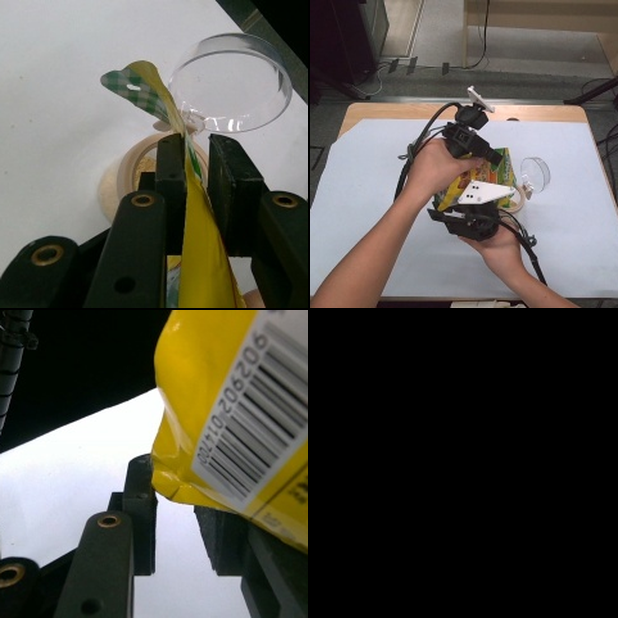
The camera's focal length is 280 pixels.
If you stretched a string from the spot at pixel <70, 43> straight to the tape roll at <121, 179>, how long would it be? 18.4 cm
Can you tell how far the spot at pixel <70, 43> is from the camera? 30.5 cm
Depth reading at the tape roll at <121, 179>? 20.4 cm
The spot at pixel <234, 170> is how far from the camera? 8.2 cm
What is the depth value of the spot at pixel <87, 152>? 28.7 cm
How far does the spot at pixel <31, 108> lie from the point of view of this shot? 27.6 cm
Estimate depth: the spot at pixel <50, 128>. 27.9 cm
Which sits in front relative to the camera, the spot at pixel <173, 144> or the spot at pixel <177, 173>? the spot at pixel <177, 173>
